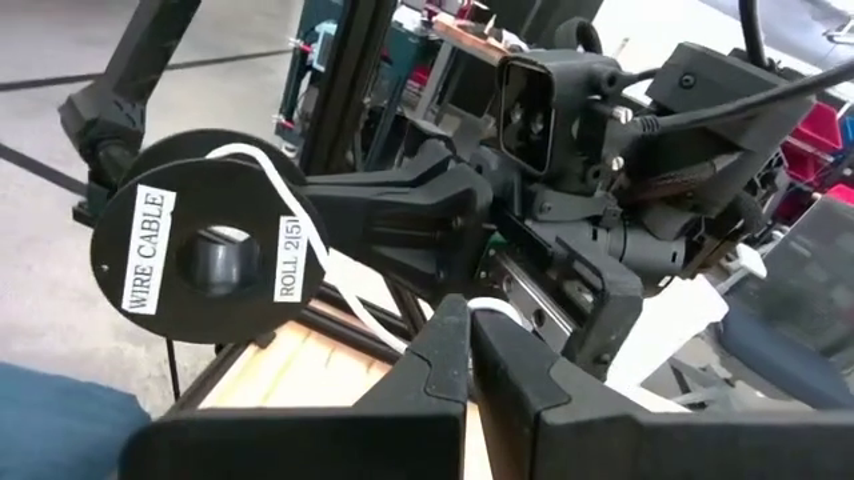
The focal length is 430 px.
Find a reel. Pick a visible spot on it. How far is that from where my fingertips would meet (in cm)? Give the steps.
Where the fingertips would meet: pixel (470, 315), depth ≈ 10.9 cm
Reel: pixel (208, 272), depth ≈ 14.5 cm
Forward = object depth − fingertip depth = 14.5 − 10.9 = 3.6 cm
Right of the fingertips ≈ -8.5 cm
Down from the fingertips ≈ -0.8 cm
Total distance = √(forward² + right² + down²) = √(3.6² + (-8.5)² + (-0.8)²) = 9.3 cm
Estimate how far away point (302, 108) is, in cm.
233.8
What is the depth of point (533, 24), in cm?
336.4
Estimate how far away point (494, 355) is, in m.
0.079
